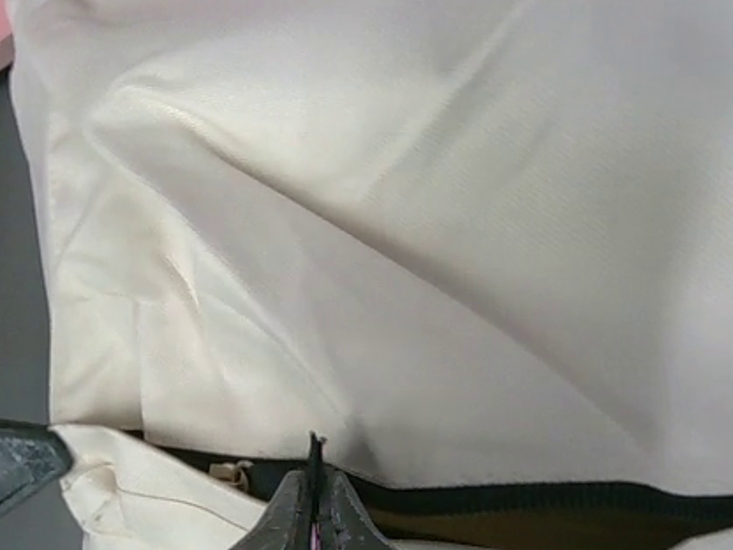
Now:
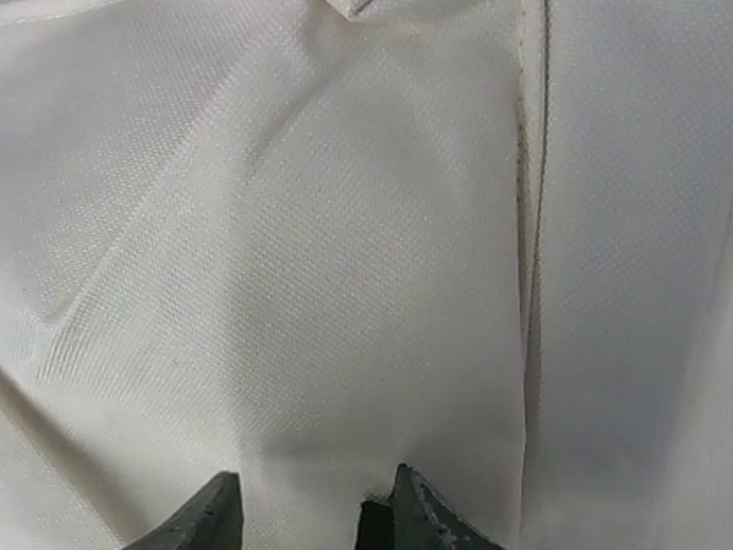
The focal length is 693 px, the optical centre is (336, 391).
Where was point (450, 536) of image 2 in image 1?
on the gripper
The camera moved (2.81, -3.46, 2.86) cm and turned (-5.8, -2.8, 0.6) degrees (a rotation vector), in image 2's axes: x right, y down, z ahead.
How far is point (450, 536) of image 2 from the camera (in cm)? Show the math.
Match in image 1: it moves with the camera, so can't triangulate
Estimated depth ≈ 10.4 cm
